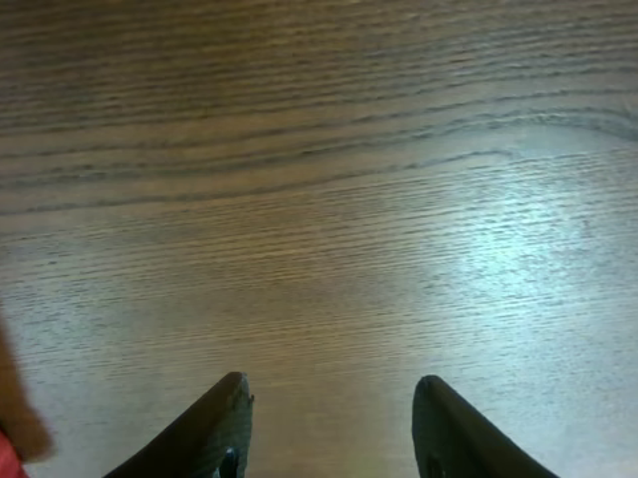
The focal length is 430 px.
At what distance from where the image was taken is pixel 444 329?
0.638 ft

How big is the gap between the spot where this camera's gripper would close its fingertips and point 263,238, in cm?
8.2

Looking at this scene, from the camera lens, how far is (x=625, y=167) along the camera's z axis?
0.499 feet

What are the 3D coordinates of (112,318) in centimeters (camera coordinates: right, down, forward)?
(-8.8, 3.4, 18.6)

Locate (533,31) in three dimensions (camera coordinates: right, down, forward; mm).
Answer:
(65, -63, 128)

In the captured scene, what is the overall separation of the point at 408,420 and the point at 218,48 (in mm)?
202

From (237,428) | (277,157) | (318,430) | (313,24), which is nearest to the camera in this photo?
(237,428)

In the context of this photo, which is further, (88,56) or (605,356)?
(605,356)

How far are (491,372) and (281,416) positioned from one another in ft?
0.359

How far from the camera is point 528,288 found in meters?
0.182

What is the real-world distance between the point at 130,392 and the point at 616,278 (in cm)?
22.9

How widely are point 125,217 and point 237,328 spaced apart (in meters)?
0.067

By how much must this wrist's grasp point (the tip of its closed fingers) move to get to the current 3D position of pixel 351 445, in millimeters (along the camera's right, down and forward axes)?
(16, 82, 147)

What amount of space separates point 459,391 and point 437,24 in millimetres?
173

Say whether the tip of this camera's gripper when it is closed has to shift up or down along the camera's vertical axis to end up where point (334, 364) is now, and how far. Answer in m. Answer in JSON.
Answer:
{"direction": "down", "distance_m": 0.025}

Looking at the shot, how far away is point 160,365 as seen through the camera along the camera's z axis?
202 mm

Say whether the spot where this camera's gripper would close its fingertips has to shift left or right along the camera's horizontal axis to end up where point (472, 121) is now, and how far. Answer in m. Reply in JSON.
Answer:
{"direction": "right", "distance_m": 0.049}

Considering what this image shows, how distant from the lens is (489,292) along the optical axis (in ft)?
0.599

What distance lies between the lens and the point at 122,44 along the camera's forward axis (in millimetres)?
128

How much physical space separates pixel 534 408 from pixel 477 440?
200 millimetres

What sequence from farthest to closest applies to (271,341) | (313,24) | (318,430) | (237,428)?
(318,430) > (271,341) > (313,24) > (237,428)

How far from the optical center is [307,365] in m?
0.205

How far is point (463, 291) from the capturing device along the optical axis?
182 millimetres

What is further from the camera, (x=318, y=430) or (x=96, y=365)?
(x=318, y=430)

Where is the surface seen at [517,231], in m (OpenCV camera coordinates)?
(0.078, -0.003, 0.166)

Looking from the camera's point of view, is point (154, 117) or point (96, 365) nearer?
point (154, 117)

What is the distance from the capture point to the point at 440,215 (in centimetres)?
16.1
